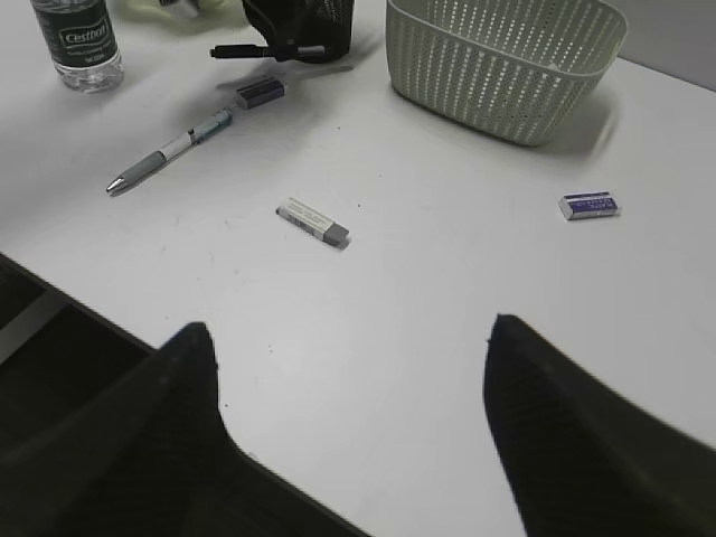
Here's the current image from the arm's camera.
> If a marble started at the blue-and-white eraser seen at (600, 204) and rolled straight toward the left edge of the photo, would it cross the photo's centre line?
Yes
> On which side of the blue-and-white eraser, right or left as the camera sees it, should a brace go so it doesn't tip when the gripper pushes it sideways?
Right
